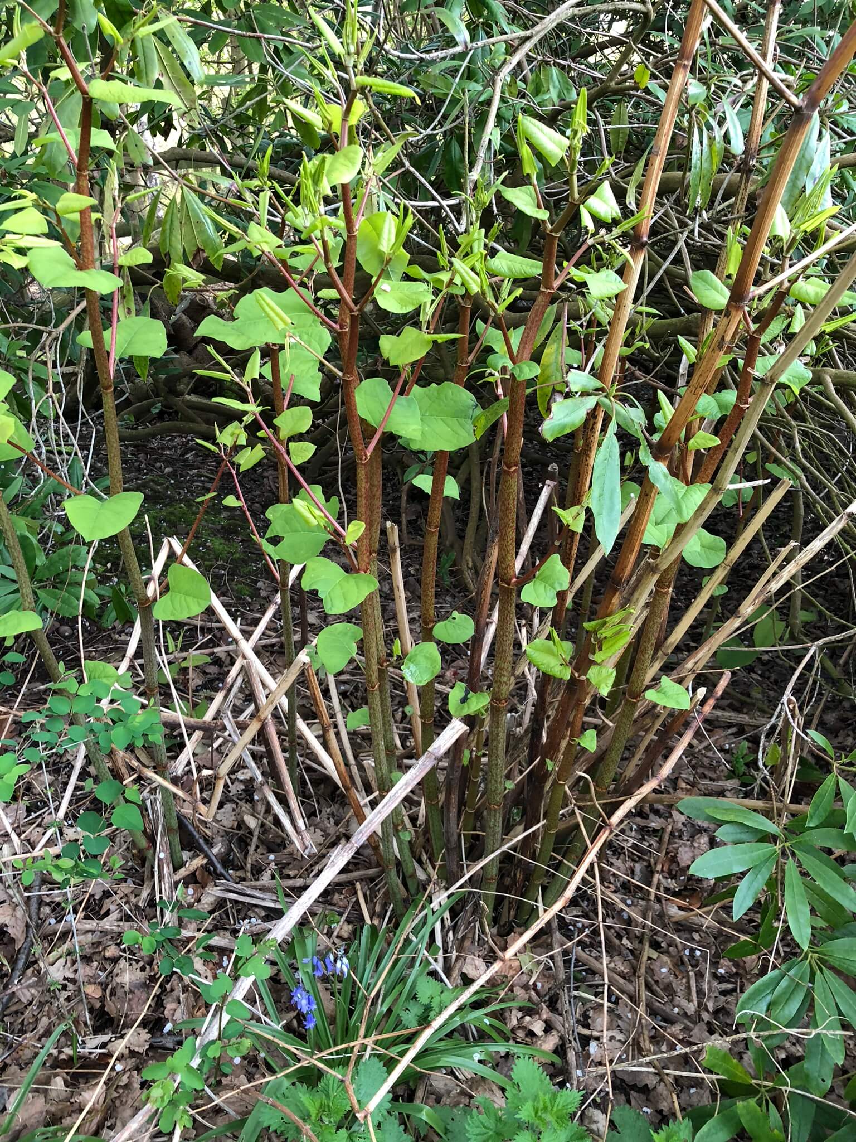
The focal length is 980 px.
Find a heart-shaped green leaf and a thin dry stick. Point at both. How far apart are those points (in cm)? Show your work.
Heart-shaped green leaf: at (102, 514), depth ≈ 90.6 cm
Thin dry stick: at (540, 922), depth ≈ 92.9 cm
Gap across the image ≈ 55.8 cm
Depth gap = 92.9 - 90.6 = 2.3 cm
Total distance = √(gap across the image² + depth gap²) = √(55.8² + 2.3²) = 55.8 cm
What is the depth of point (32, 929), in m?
1.247
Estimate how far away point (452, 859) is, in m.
1.286
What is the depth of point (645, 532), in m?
0.954
